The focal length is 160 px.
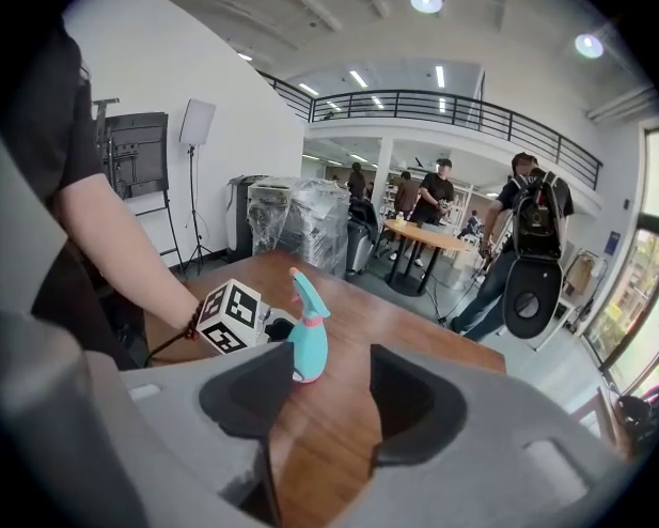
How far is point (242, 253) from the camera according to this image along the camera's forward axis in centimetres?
159.4

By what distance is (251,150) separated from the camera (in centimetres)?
161.5

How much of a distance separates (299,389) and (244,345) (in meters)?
0.154

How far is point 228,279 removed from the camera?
19.60 inches

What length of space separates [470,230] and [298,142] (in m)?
5.059

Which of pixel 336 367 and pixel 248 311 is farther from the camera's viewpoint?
pixel 336 367

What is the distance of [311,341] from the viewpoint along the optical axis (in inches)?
8.67

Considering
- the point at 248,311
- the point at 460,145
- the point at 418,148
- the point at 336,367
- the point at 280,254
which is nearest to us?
the point at 248,311

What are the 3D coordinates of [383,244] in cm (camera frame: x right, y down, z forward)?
(85.8, -31.1, 245.6)

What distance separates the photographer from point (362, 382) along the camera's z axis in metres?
0.281

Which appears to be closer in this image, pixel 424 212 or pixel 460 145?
pixel 424 212

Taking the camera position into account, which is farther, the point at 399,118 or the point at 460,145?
the point at 399,118

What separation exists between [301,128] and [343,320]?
292.8 cm

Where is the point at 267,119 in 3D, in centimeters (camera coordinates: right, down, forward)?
(-80.9, -186.2, 159.1)

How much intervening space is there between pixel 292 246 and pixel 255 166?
5.047 feet

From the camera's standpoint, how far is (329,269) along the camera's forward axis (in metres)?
1.200

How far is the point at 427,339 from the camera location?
385 millimetres

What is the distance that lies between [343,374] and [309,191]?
0.831 meters

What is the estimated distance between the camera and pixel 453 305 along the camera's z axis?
1.643 metres

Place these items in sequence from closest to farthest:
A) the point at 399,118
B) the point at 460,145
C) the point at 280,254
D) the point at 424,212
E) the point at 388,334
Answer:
1. the point at 388,334
2. the point at 280,254
3. the point at 424,212
4. the point at 460,145
5. the point at 399,118

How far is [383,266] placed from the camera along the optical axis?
2208 mm

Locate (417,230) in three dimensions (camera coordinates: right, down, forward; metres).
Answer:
(0.937, -0.360, 1.581)

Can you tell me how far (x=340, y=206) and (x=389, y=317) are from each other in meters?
0.834
